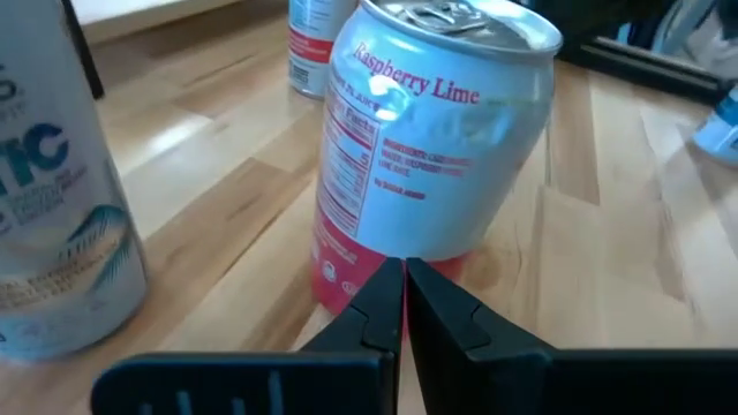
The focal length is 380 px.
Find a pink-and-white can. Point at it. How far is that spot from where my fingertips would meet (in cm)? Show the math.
Where the fingertips would meet: at (406, 276), depth ≈ 11.0 cm
Pink-and-white can: at (439, 93), depth ≈ 9.3 cm
Ahead = object depth − fingertip depth = 9.3 − 11.0 = -1.7 cm
Right of the fingertips ≈ 0.7 cm
Down from the fingertips ≈ -4.8 cm
Total distance = √(ahead² + right² + down²) = √((-1.7)² + 0.7² + (-4.8)²) = 5.1 cm
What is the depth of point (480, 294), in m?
0.186
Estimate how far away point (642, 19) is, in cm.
18.8
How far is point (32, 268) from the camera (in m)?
0.102
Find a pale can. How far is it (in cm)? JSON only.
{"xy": [73, 274], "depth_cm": 11.2}
